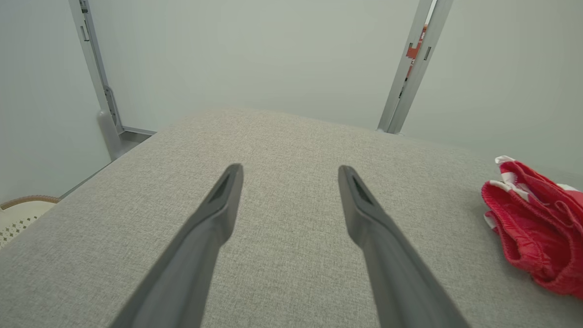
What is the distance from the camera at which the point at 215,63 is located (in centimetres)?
73.6

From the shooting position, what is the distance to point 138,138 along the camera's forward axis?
935 mm

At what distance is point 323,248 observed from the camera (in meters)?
0.222

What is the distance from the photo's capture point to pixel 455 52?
0.633m

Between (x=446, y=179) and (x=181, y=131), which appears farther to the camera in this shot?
(x=181, y=131)

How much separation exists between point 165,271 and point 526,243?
0.933 feet

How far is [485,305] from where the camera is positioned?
196 mm

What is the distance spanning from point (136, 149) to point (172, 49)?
52.7 cm

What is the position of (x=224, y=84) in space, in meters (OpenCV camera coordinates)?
(-0.217, -0.262, 0.769)

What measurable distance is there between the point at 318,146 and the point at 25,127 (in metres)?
0.622

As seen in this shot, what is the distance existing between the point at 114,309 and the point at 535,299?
0.343 metres

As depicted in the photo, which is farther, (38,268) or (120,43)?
(120,43)

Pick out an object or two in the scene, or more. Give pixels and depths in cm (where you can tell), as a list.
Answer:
- basket [3, 227]
- garment [542, 231]: 21.2 cm

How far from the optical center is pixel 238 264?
0.202 m

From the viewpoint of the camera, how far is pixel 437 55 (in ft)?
2.116

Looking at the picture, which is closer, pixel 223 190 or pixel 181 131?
pixel 223 190

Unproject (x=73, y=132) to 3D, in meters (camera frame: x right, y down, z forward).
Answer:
(-0.558, -0.080, 0.577)

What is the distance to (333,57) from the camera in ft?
2.245
